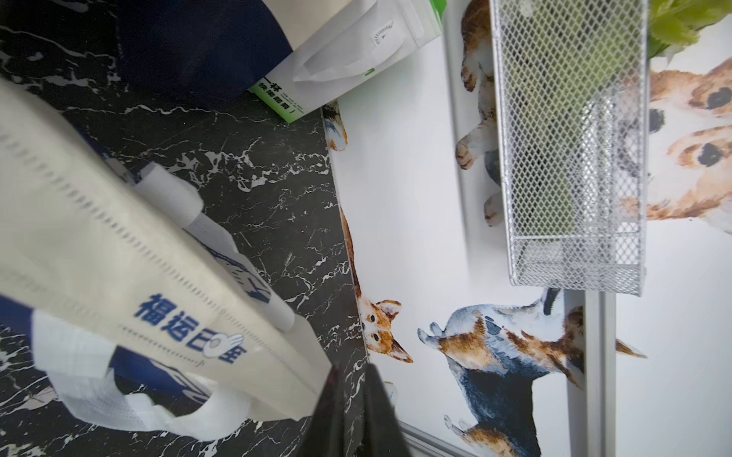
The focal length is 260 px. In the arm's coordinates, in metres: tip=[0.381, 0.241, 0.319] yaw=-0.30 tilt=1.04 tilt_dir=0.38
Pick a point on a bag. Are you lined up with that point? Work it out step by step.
Bag: at (377, 31)
Going straight down, the gripper lands at: (278, 350)
Offset right in the picture: about 0.133 m
Offset up in the picture: about 0.271 m
Picture right, in the arm's axes = (cos(yaw), sin(yaw)) = (cos(-0.30), sin(-0.30)) = (0.955, -0.296)
Picture up, in the arm's axes = (-sin(yaw), cos(yaw)) = (0.296, 0.955)
Move = offset right * picture right + offset up * picture up = 0.133 * (0.955, -0.296) + 0.271 * (0.296, 0.955) = (0.207, 0.219) m
New position = tip + move = (0.381, 0.241) + (0.207, 0.219) = (0.588, 0.460) m
Length of the move = sqrt(0.207^2 + 0.219^2) = 0.301 m
Lined up (within 0.02 m)? 0.301 >= 0.02, so no
